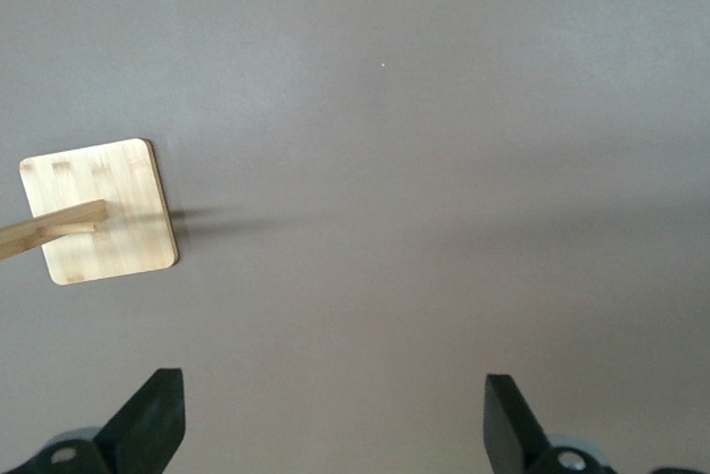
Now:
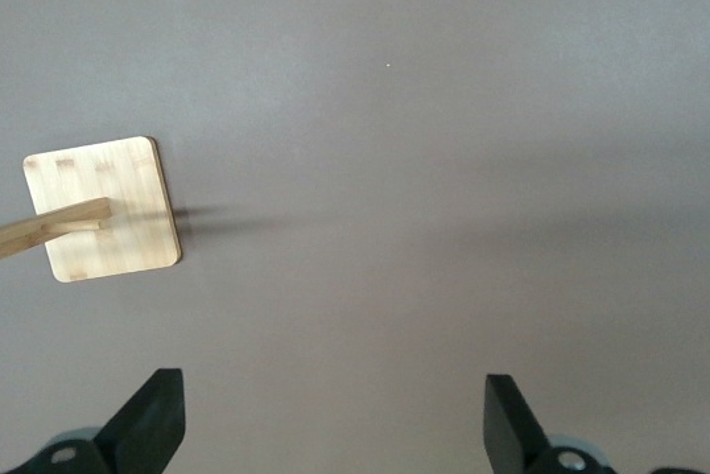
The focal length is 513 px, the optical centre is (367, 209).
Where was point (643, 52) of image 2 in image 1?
[638, 49]
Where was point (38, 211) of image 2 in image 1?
[35, 214]
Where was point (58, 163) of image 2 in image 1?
[54, 165]
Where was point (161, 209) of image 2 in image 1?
[158, 211]
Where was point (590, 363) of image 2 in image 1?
[588, 362]
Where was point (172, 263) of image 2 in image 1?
[169, 265]
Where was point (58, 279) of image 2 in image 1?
[55, 281]
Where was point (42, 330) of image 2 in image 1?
[40, 333]
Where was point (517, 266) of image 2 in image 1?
[514, 264]
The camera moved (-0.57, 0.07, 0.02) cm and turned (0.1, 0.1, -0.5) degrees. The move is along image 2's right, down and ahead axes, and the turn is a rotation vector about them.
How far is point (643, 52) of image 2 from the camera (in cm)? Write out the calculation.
Match in image 1: (638, 49)
Lens distortion: small
With the camera's turn undone = (638, 49) rotated by (-0.1, -0.1, 0.5) degrees = (638, 52)
Disparity in x = 638 - 643 = -5 px, too small to triangulate
Depth ≈ 58.4 cm
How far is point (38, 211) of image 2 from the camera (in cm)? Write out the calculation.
Match in image 1: (35, 214)
Lens distortion: small
With the camera's turn undone = (35, 214) rotated by (-0.1, -0.1, 0.5) degrees = (34, 212)
Disparity in x = 34 - 38 = -4 px, too small to triangulate
Depth ≈ 61.3 cm
